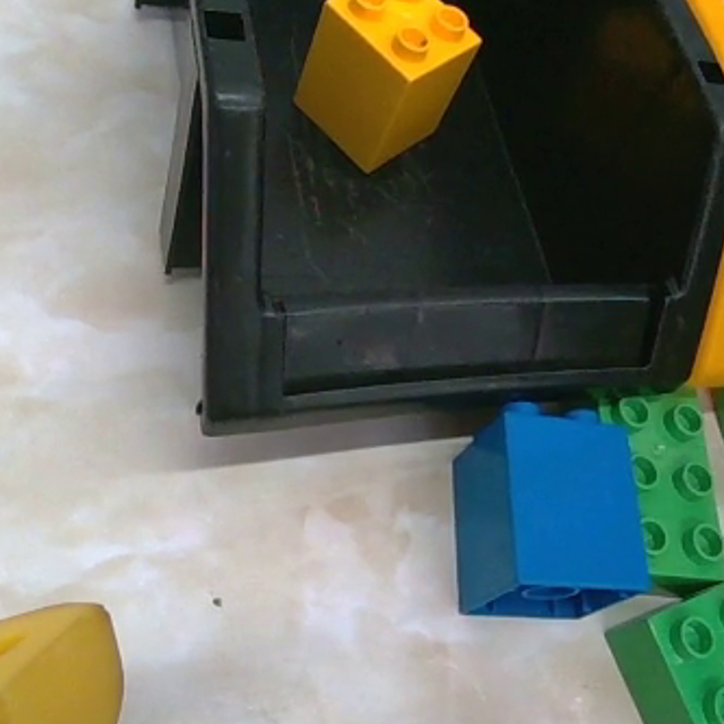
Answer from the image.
If you subtract the horizontal image position of the yellow brick near (392, 51) from that of the green square studded brick near (664, 425), measured from the left edge, is the result positive?
A: no
B: yes
B
If the green square studded brick near (664, 425) is struck on the side facing toward the yellow brick near (392, 51), which way does it get knocked from the camera's view, right or left?
A: right
B: left
A
